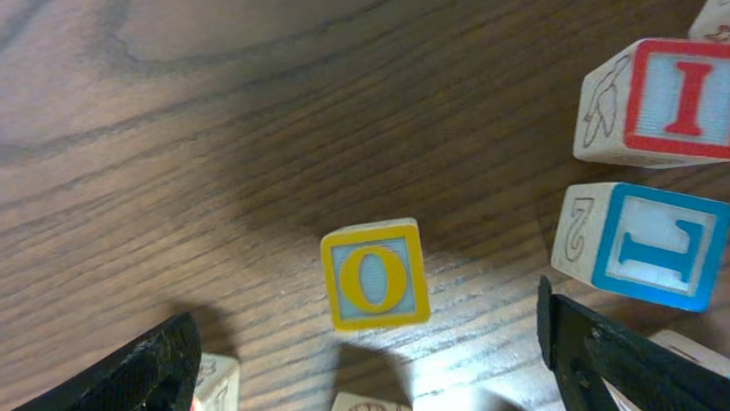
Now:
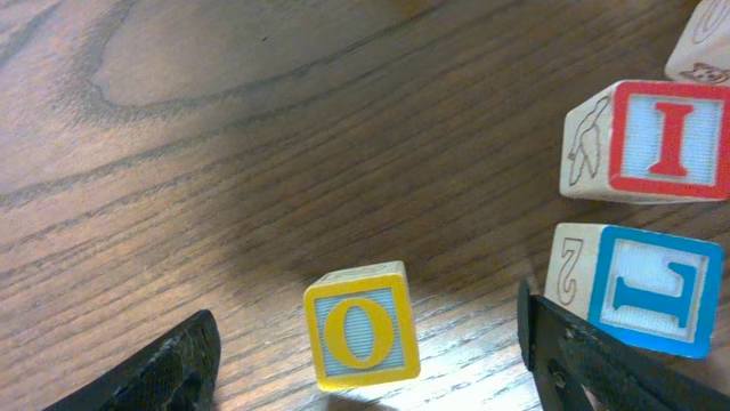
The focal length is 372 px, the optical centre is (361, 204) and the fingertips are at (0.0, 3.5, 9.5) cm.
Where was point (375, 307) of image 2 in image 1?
[389, 255]
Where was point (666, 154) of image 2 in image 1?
[683, 114]
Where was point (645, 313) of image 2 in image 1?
[649, 268]
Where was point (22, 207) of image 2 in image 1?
[51, 158]
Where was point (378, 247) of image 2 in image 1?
[391, 204]
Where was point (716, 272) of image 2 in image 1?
[722, 232]
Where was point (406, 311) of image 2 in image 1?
[419, 260]
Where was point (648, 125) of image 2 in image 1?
[667, 84]
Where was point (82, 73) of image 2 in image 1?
[107, 28]
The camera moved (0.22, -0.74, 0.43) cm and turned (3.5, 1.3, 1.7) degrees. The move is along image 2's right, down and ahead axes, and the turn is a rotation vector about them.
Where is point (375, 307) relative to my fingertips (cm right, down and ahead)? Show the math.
In image 1: (389, 255)
Lens distortion: small
With the camera's turn undone = (389, 255) rotated by (-3.5, -1.3, -1.7) degrees = (383, 278)
Shift in y = 278 - 307 = -29 px
Pixels from centre = 278 - 204 = 74 px
Depth = (focal length * move down - pixels from centre * move ahead) / shift = (372 * (-0.74) - 74 * 0.43) / (-29) = (-275.28 - 31.82) / (-29) = -307.1 / (-29) = 10.6 cm
Right of the camera = (x - centre x) * depth / focal length = (375 - 361) * 10.6 / 372 = 0.4 cm
Down from the camera = (y - centre y) * depth / focal length = (307 - 204) * 10.6 / 372 = 2.9 cm
From the fingertips = (right, down, depth) - fingertips = (0.4, 2.9, 10.6) - (0.0, 3.5, 9.5) = (0.4, -0.6, 1.1) cm
Between the fingers? maybe
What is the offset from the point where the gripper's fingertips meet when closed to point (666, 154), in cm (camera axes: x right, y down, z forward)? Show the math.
In image 1: (683, 114)
Lens distortion: small
With the camera's turn undone = (683, 114) rotated by (-3.5, -1.3, -1.7) degrees = (662, 130)
Shift in y = 130 - 154 = -24 px
Pixels from centre = 130 - 204 = -74 px
Depth = (focal length * move down - pixels from centre * move ahead) / shift = (372 * (-0.74) - (-74) * 0.43) / (-24) = (-275.28 - (-31.82)) / (-24) = -243.46 / (-24) = 10.1 cm
Right of the camera = (x - centre x) * depth / focal length = (666 - 361) * 10.1 / 372 = 8.3 cm
Down from the camera = (y - centre y) * depth / focal length = (154 - 204) * 10.1 / 372 = -1.4 cm
From the fingertips = (right, down, depth) - fingertips = (8.3, -1.4, 10.1) - (0.0, 3.5, 9.5) = (8.3, -4.9, 0.6) cm
Between the fingers? no
